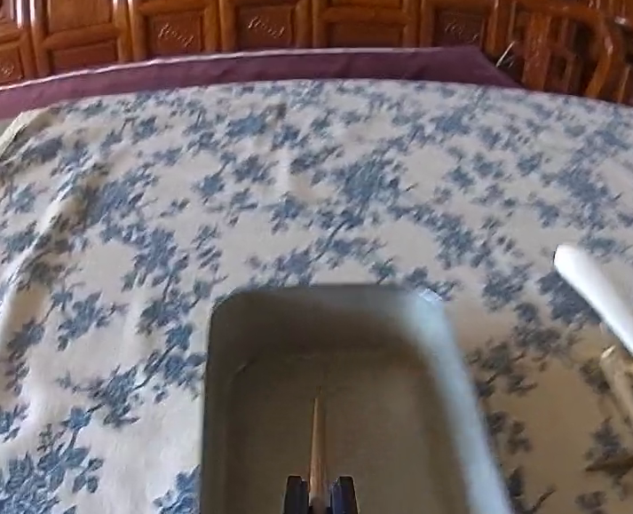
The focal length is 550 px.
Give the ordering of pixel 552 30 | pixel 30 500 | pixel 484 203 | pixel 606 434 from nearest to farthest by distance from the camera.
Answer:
pixel 30 500 → pixel 606 434 → pixel 484 203 → pixel 552 30

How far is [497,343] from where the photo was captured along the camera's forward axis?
335 millimetres

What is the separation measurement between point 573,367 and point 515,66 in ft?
3.41

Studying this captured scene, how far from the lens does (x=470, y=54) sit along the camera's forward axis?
1272 mm

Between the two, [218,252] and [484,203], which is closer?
[218,252]

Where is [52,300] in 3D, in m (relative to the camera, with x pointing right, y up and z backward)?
(-0.191, -0.025, -0.364)

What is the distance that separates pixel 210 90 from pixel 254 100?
0.08m

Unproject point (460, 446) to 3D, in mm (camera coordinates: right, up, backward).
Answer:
(71, -90, -248)

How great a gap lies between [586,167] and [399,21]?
0.88 m

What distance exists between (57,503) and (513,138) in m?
0.58

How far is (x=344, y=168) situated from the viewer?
519 mm

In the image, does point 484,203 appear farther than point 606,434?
Yes

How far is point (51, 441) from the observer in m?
0.27

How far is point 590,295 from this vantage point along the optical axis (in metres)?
0.19

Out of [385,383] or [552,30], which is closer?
[385,383]

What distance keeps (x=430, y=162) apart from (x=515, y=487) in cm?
35.6

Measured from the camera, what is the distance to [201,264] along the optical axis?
395 millimetres

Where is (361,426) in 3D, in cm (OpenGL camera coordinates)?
(2.4, -8.9, -27.9)

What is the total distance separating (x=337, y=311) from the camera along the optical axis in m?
0.30

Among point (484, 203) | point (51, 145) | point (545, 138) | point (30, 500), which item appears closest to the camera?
point (30, 500)

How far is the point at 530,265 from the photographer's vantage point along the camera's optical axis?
1.326 ft

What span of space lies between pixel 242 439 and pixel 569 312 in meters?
0.25

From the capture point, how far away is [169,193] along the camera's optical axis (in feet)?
1.57
